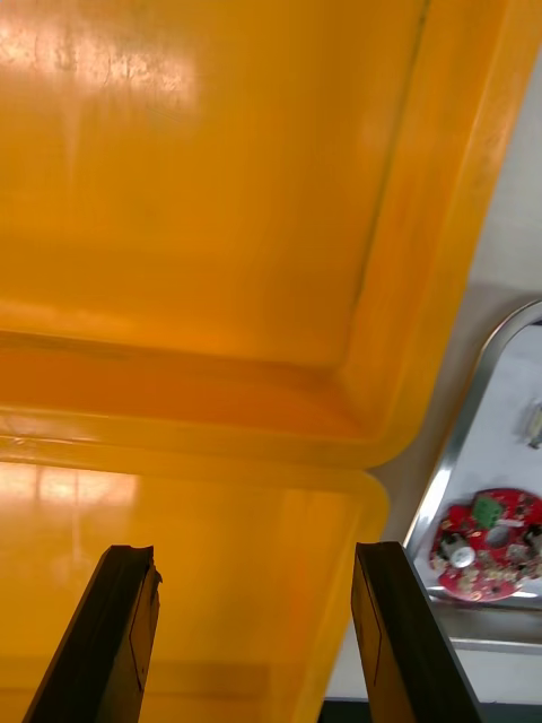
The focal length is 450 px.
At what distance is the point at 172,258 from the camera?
0.227 meters

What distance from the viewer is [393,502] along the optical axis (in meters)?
0.295

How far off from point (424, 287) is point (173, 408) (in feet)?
0.381

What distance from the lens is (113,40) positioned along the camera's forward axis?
190mm

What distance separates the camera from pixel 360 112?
0.675 feet

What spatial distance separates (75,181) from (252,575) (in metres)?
0.274

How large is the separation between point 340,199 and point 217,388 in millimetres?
112

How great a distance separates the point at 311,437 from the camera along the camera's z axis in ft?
0.636

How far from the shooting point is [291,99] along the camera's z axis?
0.664 feet

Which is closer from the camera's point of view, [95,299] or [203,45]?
[203,45]

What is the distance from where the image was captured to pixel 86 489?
27.6 cm

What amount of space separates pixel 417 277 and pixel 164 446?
0.418 ft

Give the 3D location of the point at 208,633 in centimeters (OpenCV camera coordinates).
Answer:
(-3.9, 21.4, 33.2)

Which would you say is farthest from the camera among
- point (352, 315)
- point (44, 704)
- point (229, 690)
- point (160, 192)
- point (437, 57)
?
point (229, 690)

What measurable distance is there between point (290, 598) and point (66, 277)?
26.1 cm

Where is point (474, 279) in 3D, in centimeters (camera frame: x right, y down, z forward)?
(11.8, -3.9, 24.3)

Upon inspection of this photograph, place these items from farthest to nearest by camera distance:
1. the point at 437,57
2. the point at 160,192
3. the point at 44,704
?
the point at 160,192, the point at 437,57, the point at 44,704

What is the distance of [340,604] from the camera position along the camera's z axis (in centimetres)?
23.5

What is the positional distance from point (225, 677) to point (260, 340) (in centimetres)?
28.9

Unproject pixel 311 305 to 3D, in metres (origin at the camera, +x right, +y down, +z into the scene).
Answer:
(0.027, -0.024, 0.240)

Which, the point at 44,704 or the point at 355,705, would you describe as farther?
the point at 355,705

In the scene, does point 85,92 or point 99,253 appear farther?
point 99,253

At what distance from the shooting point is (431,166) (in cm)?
17.6
